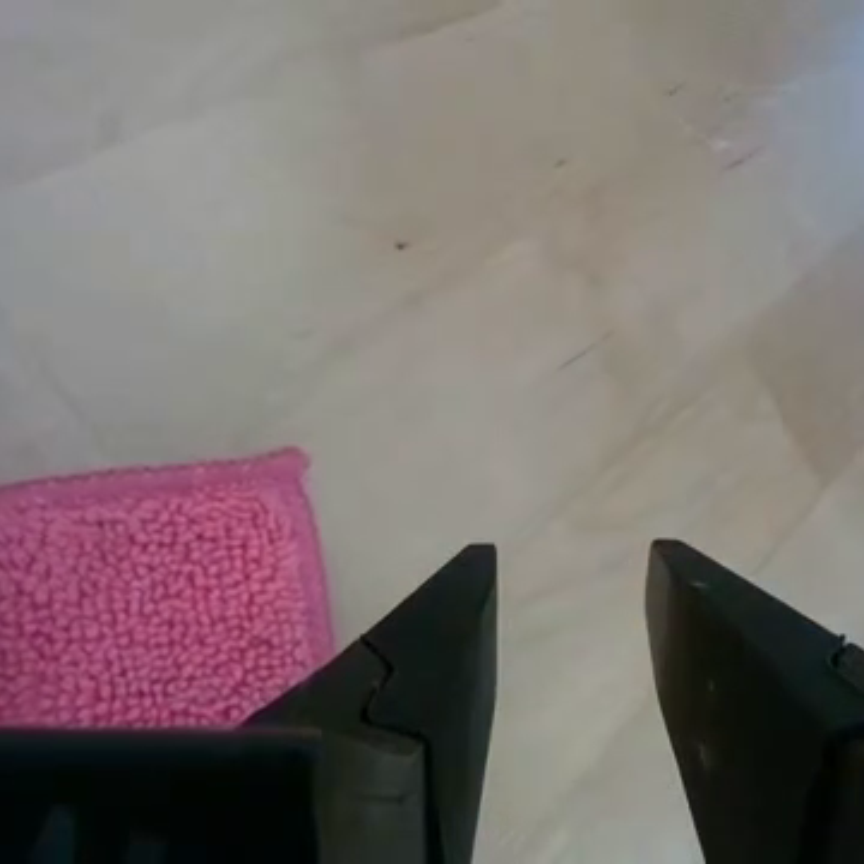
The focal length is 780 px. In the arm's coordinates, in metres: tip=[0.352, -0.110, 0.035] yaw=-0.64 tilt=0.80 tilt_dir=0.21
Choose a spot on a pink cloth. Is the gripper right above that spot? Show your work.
Pink cloth: pixel (118, 577)
Where the gripper would land: (444, 583)
Gap right in the image ≈ -0.052 m
Gap up in the image ≈ 0.000 m
Image right, in the arm's axes = (cos(yaw), sin(yaw)) = (cos(-0.64), sin(-0.64)) = (0.802, -0.597)
Image up, in the arm's axes = (-sin(yaw), cos(yaw)) = (0.597, 0.802)
Move = gap right · image right + gap up · image up = -0.052 · (0.802, -0.597) + 0.000 · (0.597, 0.802) = (-0.042, 0.031) m
New position = tip + move = (0.352, -0.110) + (-0.042, 0.031) = (0.310, -0.079) m
Distance to move = √((-0.042)² + 0.031²) = 0.052 m
Lined up (within 0.02 m)? 0.052 ≥ 0.02, so no
